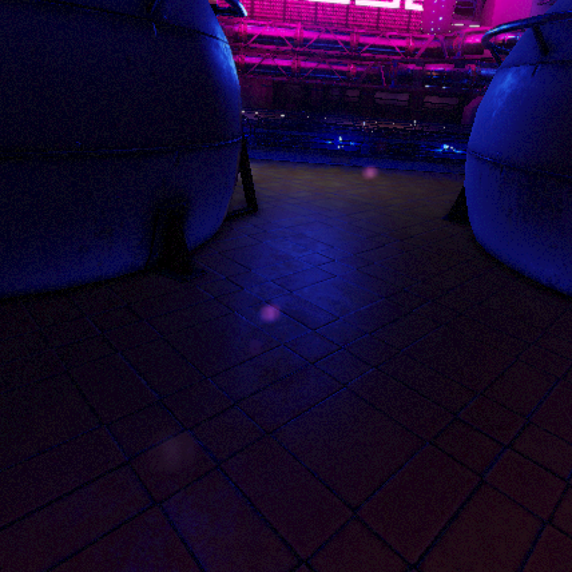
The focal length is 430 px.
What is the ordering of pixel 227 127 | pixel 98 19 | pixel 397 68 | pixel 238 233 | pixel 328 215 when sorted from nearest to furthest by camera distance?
pixel 98 19 → pixel 227 127 → pixel 238 233 → pixel 328 215 → pixel 397 68

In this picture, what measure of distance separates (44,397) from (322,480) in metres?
2.37

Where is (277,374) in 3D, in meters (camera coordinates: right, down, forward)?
(-0.05, 0.80, 4.17)

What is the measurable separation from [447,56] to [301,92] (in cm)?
1433

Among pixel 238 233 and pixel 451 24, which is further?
pixel 451 24

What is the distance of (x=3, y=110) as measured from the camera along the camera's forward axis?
426cm

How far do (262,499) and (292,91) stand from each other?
141 feet

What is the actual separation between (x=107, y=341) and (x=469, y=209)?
657 centimetres

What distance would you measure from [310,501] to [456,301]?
11.9 ft

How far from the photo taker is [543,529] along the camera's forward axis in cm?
279

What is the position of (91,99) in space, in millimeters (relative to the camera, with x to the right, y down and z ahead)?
(-2079, -2038, 4630)

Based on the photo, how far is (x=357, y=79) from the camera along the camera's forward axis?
36715 mm

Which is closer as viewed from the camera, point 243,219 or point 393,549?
point 393,549

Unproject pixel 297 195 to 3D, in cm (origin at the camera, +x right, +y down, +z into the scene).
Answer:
(33, -237, 1084)

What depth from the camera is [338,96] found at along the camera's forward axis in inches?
1597

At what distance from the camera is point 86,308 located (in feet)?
17.1

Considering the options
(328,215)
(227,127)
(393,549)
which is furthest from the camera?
(328,215)

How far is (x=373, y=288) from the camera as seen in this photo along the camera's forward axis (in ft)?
19.6

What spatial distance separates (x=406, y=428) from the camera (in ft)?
11.7

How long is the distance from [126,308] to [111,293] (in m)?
0.47

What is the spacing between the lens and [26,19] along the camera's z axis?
4.17m

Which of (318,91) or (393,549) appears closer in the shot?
(393,549)

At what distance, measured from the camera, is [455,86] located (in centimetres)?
2853
